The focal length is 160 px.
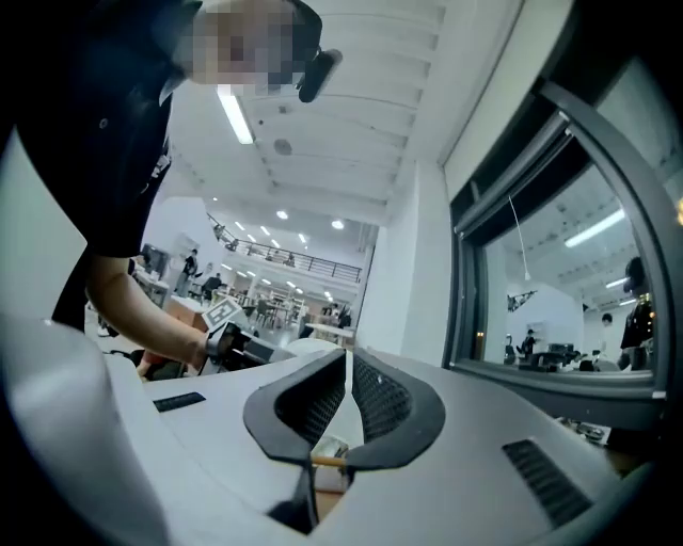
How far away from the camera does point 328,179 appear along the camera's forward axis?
208.9 cm

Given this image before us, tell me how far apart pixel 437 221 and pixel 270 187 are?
2529 millimetres

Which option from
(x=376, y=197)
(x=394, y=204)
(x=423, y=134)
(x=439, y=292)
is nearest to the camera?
(x=439, y=292)

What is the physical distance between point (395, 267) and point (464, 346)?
797 millimetres

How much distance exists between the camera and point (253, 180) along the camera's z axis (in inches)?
90.40

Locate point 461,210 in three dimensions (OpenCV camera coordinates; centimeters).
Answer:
(75.6, -40.6, 90.7)

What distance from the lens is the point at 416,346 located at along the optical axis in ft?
2.42

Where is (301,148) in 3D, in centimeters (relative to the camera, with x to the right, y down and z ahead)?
(-56.9, -150.3, 165.1)

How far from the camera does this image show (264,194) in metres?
2.39

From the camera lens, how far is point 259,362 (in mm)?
194

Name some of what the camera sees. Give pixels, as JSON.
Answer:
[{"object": "thin white strip", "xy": [349, 375]}]

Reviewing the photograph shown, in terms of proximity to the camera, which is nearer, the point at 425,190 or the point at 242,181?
the point at 425,190

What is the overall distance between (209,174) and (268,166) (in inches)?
59.16

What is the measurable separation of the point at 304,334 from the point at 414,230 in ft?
6.91

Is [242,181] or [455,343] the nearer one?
[455,343]

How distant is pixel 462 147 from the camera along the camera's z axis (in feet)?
2.68

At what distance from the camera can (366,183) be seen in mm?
2017

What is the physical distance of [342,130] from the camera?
4.459 ft
